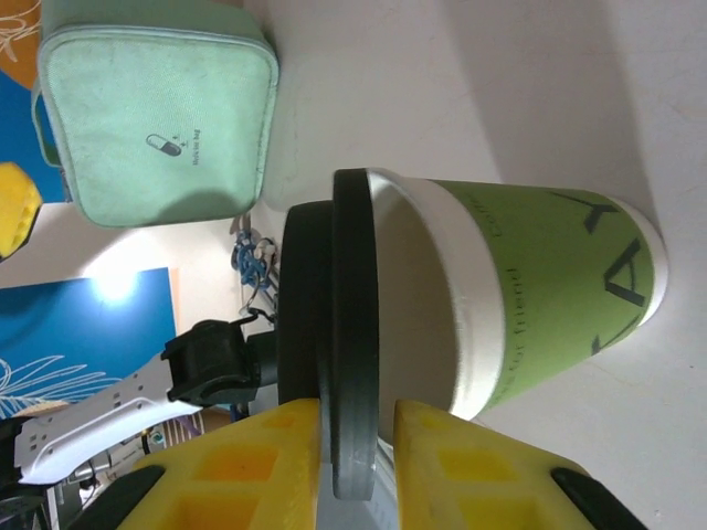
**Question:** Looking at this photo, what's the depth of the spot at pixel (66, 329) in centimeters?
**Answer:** 70.0 cm

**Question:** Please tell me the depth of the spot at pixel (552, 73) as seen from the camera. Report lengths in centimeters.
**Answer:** 18.8 cm

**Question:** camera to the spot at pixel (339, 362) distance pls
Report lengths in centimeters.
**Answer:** 8.1 cm

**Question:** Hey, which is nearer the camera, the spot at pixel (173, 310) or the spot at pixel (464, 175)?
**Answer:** the spot at pixel (464, 175)

